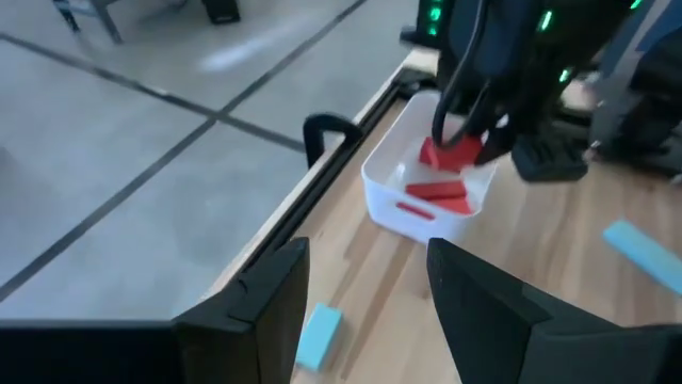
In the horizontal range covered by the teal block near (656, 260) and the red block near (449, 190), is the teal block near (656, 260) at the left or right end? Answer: Right.
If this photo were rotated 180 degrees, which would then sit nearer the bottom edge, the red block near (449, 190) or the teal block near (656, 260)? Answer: The red block.
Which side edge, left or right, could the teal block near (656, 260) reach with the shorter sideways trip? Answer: Right.
